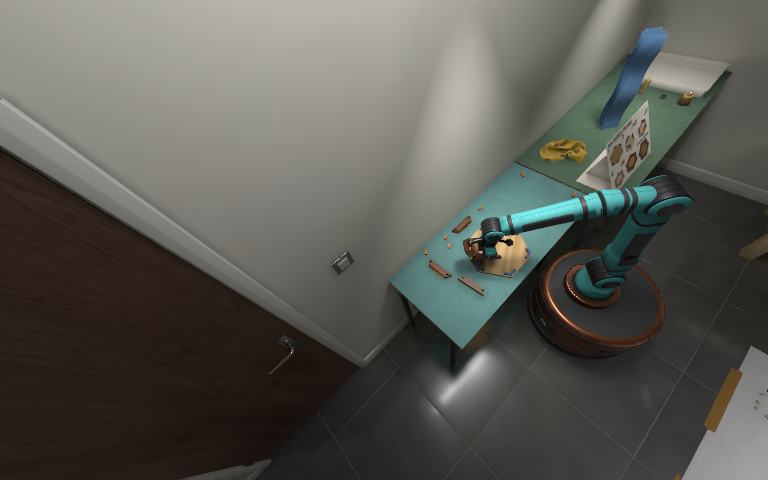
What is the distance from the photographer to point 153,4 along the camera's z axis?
39.9 centimetres

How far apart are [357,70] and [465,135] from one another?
0.654m

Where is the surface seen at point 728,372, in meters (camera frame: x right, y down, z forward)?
(2.002, 0.770, 1.593)

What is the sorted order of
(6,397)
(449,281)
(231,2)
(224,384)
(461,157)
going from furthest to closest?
1. (449,281)
2. (461,157)
3. (224,384)
4. (6,397)
5. (231,2)

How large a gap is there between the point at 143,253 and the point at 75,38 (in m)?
0.376

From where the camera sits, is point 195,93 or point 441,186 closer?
point 195,93

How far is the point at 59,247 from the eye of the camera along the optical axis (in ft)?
1.577

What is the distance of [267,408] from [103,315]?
1.012 metres

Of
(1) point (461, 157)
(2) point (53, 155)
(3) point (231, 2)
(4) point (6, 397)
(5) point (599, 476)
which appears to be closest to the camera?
(2) point (53, 155)

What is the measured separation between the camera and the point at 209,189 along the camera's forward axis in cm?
59.4

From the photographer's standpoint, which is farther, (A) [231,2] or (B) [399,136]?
(B) [399,136]

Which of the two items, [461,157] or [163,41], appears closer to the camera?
[163,41]

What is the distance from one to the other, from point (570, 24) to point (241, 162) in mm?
1564

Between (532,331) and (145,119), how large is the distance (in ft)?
7.214

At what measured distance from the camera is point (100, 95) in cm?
41.3

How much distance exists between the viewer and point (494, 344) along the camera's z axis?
1.904 metres

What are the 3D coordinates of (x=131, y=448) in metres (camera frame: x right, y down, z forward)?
(-0.805, 0.665, 0.874)

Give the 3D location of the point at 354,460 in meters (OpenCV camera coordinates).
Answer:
(-0.183, 1.369, 1.702)

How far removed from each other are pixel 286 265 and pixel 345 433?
1.487 m

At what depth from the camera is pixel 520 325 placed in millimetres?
1939

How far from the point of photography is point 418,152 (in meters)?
1.020

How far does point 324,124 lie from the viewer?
693mm

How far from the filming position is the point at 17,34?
33.9cm
